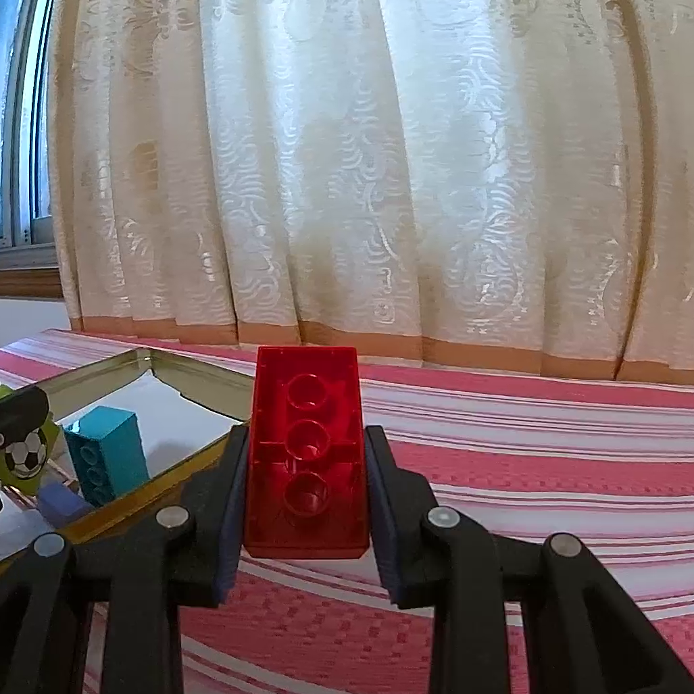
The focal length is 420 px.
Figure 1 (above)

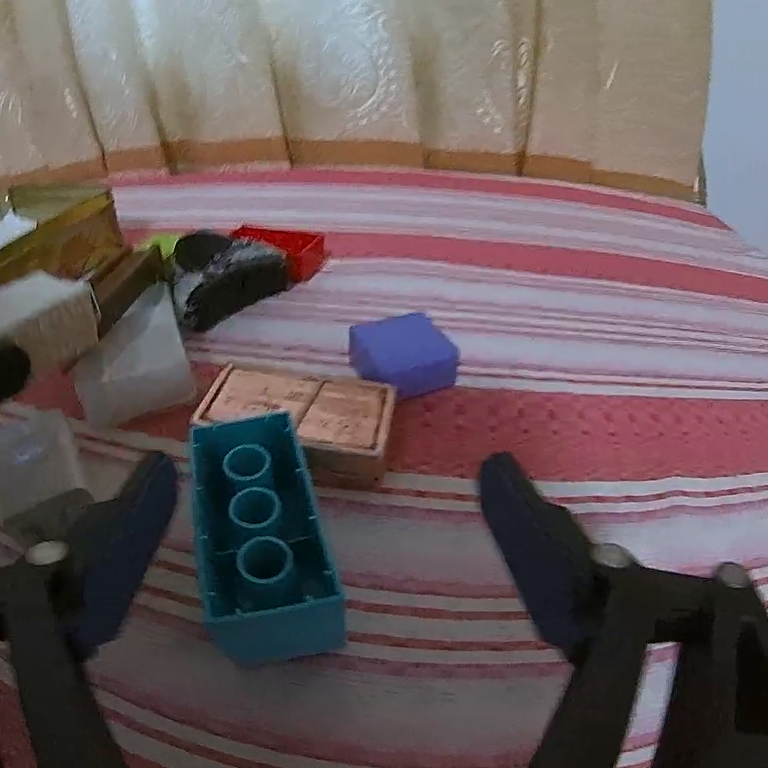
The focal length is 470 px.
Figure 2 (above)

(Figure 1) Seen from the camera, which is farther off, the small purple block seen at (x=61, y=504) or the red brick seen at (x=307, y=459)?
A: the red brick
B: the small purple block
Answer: B
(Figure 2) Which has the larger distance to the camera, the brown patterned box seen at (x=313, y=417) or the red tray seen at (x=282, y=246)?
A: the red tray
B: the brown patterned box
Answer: A
